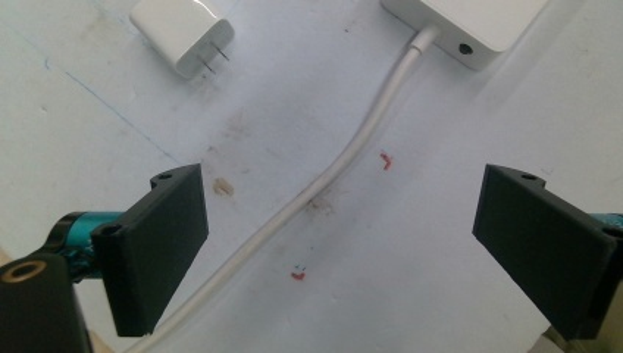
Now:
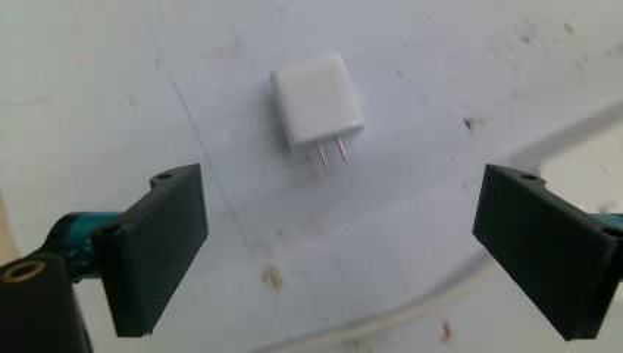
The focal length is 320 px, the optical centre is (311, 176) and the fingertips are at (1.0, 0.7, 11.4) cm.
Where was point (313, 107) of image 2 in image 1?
[175, 26]
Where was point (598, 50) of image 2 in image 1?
out of view
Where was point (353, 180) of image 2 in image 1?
[249, 75]
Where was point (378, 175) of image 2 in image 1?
[268, 61]
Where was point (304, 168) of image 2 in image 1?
[206, 86]
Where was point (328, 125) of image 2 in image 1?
[196, 36]
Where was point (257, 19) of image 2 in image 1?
out of view
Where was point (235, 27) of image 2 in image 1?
[93, 0]
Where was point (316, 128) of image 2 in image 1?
[187, 43]
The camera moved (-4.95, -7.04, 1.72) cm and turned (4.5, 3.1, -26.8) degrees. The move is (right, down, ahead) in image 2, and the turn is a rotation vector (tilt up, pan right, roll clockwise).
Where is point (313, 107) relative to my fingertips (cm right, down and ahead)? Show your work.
Match in image 1: (175, 26)
Lens distortion: small
Without the rotation = (175, 26) rotated by (-4.5, -3.1, 26.8) degrees = (236, 5)
Disparity in y = 5 - 107 = -102 px
Pixels from centre = 5 - 176 = -171 px
Depth = (focal length * move down - pixels from centre * move ahead) / disparity = (320 * (-7.04) - (-171) * 1.72) / (-102) = (-2252.8 - (-294.12)) / (-102) = -1958.68 / (-102) = 19.2 cm
Right of the camera = (x - centre x) * depth / focal length = (313 - 311) * 19.2 / 320 = 0.1 cm
Down from the camera = (y - centre y) * depth / focal length = (107 - 176) * 19.2 / 320 = -4.1 cm
From the fingertips = (right, down, depth) - fingertips = (0.1, -4.1, 19.2) - (1.0, 0.7, 11.4) = (-0.9, -4.8, 7.8) cm
Between the fingers? no
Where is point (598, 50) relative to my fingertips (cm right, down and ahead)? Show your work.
Match in image 1: out of view, so can't triangulate
Estimated depth: about 22.3 cm
Right of the camera: about 20.2 cm
Down from the camera: about -8.9 cm
From the fingertips = (right, down, depth) - fingertips = (20.2, -8.9, 22.3) - (1.0, 0.7, 11.4) = (19.2, -9.6, 10.9) cm
Between the fingers? no
